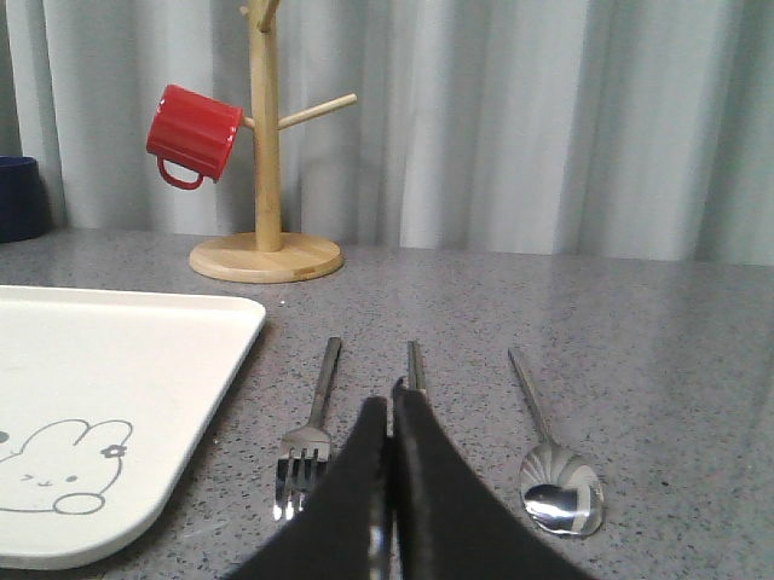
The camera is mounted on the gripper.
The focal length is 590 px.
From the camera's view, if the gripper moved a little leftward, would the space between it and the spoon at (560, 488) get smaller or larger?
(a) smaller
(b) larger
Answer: b
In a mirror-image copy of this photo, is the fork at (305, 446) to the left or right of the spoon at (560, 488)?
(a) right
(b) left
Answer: a
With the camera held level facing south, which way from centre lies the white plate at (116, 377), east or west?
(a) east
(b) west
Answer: a
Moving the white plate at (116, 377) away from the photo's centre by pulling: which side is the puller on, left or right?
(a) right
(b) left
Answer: b
